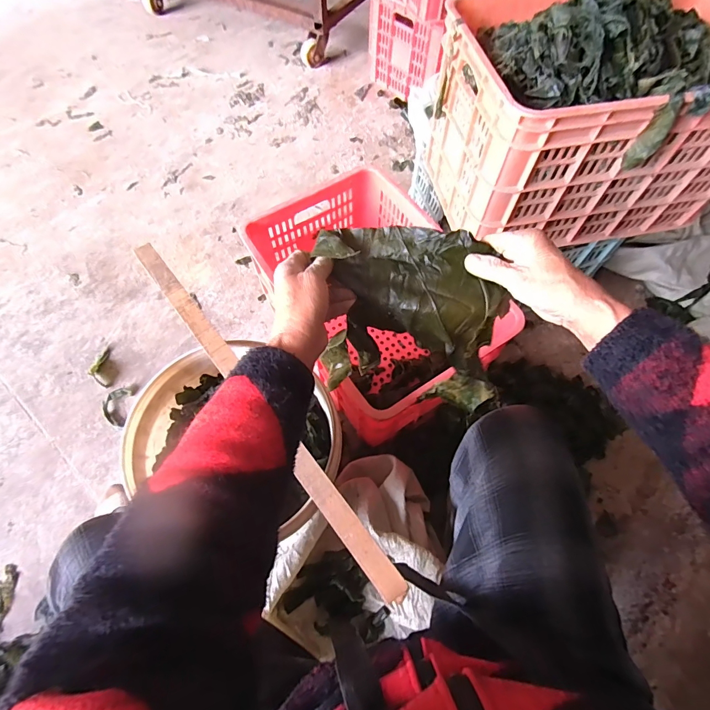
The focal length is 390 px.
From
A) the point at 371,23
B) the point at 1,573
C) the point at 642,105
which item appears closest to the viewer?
the point at 642,105

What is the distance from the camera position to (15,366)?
0.974 m

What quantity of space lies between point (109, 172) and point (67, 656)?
146.8cm

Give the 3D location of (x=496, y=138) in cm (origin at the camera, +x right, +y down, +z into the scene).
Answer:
(21.3, -32.5, 58.3)

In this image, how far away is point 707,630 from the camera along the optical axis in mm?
544

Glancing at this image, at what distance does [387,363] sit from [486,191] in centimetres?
44.0

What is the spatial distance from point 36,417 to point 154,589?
0.950 meters

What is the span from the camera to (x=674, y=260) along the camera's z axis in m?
0.975

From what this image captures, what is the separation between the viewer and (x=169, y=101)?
4.657 ft

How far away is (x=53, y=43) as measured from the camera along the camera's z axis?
1522mm

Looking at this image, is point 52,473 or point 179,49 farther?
point 179,49

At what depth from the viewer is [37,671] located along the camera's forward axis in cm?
18.5

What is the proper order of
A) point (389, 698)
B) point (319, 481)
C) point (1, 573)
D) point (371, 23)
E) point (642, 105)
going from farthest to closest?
point (371, 23)
point (1, 573)
point (642, 105)
point (319, 481)
point (389, 698)

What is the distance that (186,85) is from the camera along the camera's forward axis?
4.763 ft

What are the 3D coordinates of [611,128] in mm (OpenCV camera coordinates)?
(374, -331, 565)

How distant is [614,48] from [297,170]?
0.926 metres

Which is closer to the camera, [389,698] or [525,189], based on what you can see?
[389,698]

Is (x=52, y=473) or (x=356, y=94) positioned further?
(x=356, y=94)

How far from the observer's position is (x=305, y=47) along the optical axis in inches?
58.20

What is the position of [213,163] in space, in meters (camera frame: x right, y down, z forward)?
(-0.471, -0.639, 1.289)

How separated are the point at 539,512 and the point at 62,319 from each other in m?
1.163

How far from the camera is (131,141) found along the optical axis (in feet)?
4.351

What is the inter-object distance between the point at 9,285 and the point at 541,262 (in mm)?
1334
